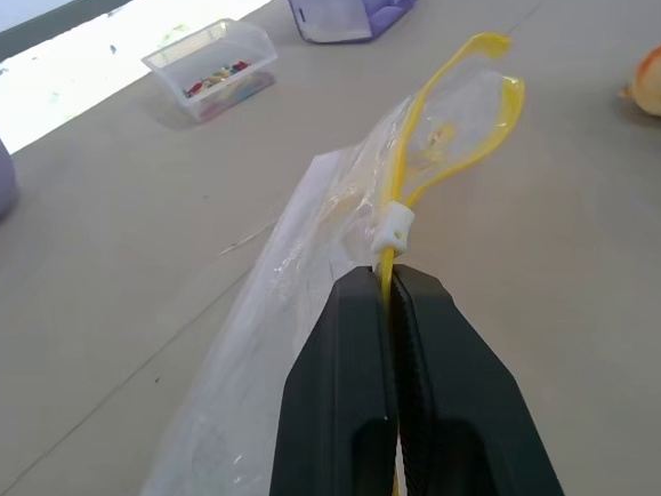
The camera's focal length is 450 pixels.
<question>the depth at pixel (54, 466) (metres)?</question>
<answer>0.188 m</answer>
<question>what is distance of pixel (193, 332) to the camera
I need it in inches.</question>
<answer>8.7 in</answer>
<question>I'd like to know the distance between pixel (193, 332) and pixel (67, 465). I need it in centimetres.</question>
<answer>7.3 cm</answer>
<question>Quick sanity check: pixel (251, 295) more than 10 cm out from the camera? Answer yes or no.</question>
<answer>yes</answer>
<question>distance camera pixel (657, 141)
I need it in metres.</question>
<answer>0.223 m</answer>
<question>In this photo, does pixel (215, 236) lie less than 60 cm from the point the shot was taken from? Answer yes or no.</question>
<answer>yes</answer>
